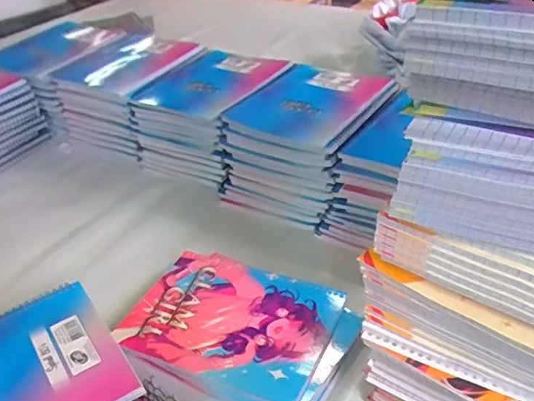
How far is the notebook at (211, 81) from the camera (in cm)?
74.8
